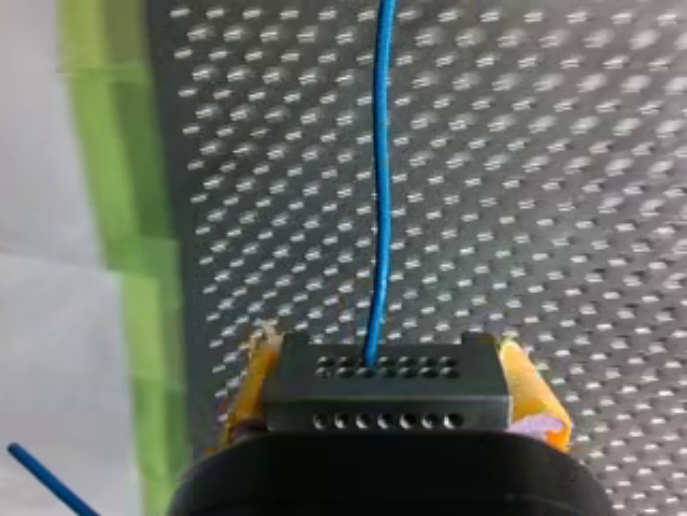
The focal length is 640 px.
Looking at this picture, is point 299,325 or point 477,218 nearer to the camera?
point 477,218

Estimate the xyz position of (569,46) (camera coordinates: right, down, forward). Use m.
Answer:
(0.107, -0.100, 0.304)

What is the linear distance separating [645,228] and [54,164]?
13.41 inches

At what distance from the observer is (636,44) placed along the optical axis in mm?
296

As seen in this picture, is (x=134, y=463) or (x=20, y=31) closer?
(x=20, y=31)

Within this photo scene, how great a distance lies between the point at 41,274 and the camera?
44.3cm

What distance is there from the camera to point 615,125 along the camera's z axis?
1.028 feet

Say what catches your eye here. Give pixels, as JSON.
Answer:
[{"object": "connector", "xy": [385, 390]}]

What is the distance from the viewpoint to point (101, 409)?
485 mm

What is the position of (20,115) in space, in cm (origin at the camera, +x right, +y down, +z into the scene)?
(-19.0, -8.4, 39.5)

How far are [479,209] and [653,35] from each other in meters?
0.115

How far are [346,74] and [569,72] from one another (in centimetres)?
11.0

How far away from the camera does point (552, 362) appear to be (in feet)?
1.241

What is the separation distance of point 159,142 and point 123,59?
0.156ft

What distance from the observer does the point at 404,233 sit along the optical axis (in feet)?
1.195

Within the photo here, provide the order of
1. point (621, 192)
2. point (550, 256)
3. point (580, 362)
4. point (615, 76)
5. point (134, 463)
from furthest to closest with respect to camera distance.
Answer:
1. point (134, 463)
2. point (580, 362)
3. point (550, 256)
4. point (621, 192)
5. point (615, 76)

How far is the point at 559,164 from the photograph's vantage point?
327 millimetres

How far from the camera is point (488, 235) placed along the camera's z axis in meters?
0.355
